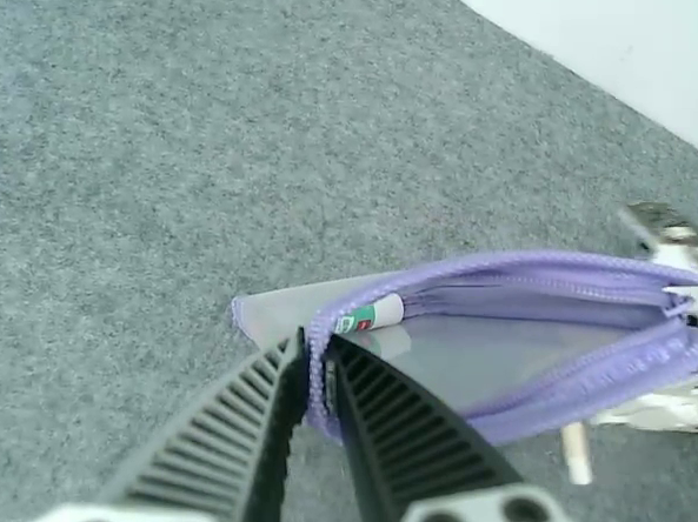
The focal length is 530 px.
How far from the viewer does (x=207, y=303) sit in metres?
0.306

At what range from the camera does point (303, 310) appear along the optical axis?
1.023 feet

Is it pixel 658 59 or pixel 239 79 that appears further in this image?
pixel 658 59

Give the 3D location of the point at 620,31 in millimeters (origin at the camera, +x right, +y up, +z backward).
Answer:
(216, 183, -423)

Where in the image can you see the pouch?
(529, 352)

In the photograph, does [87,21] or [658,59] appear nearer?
[87,21]

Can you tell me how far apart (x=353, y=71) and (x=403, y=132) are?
0.061m

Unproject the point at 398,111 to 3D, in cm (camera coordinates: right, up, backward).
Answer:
(3.7, 11.2, -39.6)

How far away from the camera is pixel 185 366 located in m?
0.291

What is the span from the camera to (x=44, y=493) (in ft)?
0.827

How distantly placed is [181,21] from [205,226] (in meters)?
0.160

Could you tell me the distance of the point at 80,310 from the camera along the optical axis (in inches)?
11.28

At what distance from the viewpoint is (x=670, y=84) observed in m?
0.438

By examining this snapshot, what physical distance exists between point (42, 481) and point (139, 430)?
0.047 metres

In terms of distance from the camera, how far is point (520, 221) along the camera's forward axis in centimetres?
38.8

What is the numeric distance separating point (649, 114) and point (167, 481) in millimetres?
507

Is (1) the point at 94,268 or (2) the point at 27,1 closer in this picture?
(1) the point at 94,268

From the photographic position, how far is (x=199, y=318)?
0.991 feet
